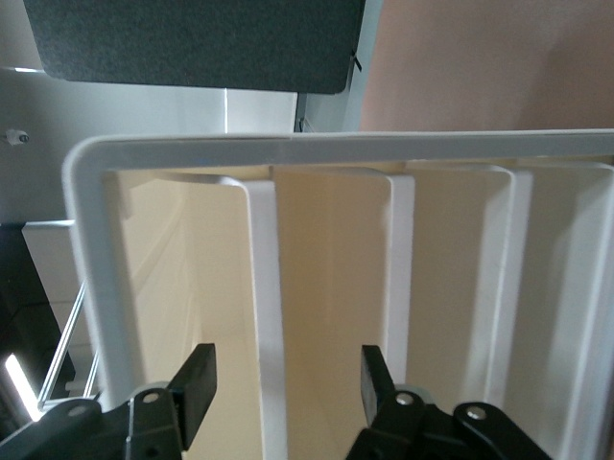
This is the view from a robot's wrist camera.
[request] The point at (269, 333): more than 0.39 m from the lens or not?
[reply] no
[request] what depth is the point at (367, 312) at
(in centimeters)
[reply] 19.3
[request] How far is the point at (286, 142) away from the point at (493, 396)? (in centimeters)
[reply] 19.0
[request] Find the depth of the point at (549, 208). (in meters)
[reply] 0.229
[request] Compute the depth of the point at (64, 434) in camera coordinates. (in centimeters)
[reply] 9.5
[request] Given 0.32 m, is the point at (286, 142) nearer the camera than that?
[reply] yes
